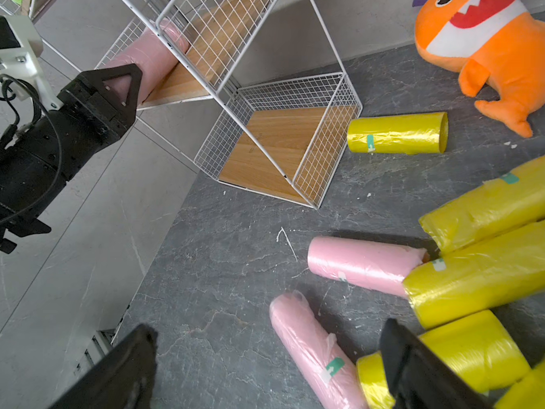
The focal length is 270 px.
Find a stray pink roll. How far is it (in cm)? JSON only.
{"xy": [327, 368], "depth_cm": 28.3}
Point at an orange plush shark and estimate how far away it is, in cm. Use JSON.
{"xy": [480, 36], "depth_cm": 33.6}
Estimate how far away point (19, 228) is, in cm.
23.9
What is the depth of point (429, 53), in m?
0.38
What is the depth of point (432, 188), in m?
0.35
